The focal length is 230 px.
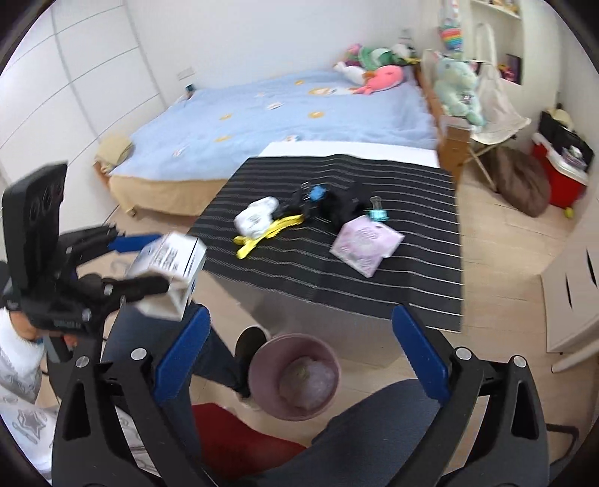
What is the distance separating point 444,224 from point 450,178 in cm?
12.4

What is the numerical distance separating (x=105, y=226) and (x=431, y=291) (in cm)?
36.6

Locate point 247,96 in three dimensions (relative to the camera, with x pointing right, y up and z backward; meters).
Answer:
(-0.342, 0.962, -1.269)

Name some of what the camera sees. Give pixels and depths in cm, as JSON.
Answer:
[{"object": "white wad", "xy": [257, 217], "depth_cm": 31.1}, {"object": "pink box", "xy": [365, 241], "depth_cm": 26.5}]

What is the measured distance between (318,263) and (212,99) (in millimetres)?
1740

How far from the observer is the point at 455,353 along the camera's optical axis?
6.4 cm

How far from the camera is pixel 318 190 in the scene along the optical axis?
35.0 centimetres

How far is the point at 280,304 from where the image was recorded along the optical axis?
1.343 feet

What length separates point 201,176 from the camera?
0.748 m

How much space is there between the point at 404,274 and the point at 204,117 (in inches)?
54.76

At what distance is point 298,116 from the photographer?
0.822 metres

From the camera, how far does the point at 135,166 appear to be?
0.960 metres

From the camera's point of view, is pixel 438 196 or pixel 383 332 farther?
pixel 383 332

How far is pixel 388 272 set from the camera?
0.830 ft

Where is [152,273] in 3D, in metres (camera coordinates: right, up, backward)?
(-0.107, -0.022, -0.143)

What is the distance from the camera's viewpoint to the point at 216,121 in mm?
1033

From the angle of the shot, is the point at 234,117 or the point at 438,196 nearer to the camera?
the point at 438,196

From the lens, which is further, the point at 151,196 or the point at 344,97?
the point at 151,196
